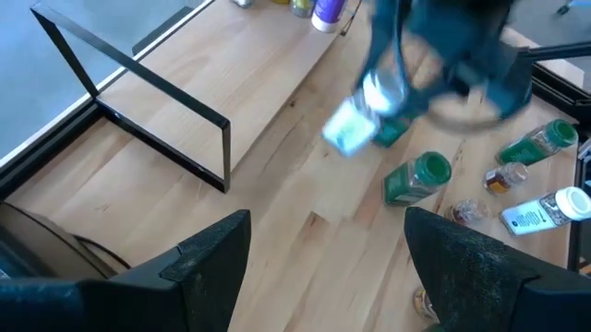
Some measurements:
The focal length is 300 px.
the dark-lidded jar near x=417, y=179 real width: 6 cm
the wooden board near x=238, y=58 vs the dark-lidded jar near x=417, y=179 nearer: The dark-lidded jar
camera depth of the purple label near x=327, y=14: 48 cm
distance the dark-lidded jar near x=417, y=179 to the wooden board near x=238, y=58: 31 cm
